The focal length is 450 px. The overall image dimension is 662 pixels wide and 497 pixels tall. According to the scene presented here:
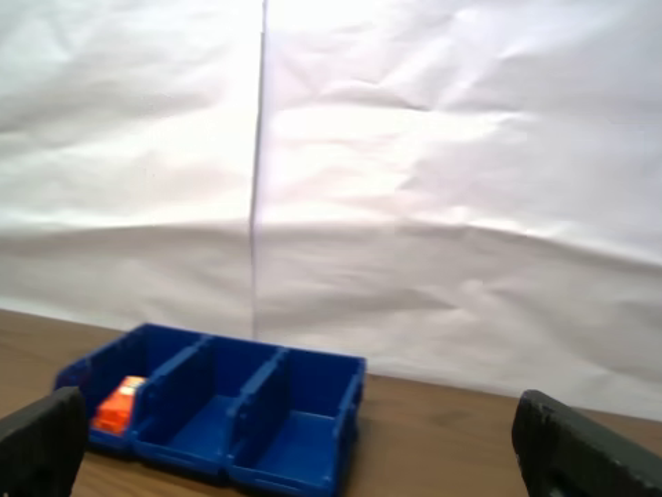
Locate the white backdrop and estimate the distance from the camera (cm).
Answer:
[487,164], 57.1 cm

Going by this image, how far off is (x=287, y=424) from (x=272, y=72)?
46.0 cm

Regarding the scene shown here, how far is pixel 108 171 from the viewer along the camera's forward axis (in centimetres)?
71.6

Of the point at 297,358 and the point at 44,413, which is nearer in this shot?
the point at 44,413

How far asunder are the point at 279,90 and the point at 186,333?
0.35 m

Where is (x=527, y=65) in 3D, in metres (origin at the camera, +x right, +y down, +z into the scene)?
(0.231, -0.216, 0.549)

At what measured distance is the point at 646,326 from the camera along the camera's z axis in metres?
0.56

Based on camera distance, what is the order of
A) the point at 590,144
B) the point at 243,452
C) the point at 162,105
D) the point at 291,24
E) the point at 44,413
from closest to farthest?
the point at 44,413 → the point at 243,452 → the point at 590,144 → the point at 291,24 → the point at 162,105

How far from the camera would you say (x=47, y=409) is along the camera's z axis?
80 millimetres

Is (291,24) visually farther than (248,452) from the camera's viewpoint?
Yes

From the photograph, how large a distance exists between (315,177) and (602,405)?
470mm

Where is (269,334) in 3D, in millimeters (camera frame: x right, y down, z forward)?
(-94, 131, 684)

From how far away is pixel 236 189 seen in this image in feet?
2.14

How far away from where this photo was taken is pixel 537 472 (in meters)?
0.09

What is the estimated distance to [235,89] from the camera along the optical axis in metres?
0.64

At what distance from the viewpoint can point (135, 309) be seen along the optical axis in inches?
29.24

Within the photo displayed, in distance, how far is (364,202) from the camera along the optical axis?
61.2 cm

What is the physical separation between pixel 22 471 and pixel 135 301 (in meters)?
0.72
